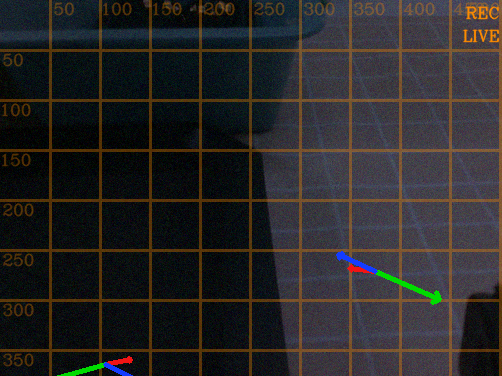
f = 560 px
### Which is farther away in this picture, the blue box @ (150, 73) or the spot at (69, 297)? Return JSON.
{"result": "blue box @ (150, 73)"}

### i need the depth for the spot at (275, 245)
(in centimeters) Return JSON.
{"result_cm": 33.8}

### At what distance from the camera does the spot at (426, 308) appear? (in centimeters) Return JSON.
{"result_cm": 29.7}

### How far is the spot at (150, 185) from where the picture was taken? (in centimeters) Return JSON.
{"result_cm": 38.2}

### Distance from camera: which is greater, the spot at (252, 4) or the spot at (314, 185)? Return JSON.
{"result": "spot at (252, 4)"}

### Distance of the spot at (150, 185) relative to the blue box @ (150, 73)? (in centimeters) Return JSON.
{"result_cm": 7.5}

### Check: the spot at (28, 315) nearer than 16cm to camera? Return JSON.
{"result": false}

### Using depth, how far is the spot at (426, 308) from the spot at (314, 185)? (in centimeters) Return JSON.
{"result_cm": 12.2}

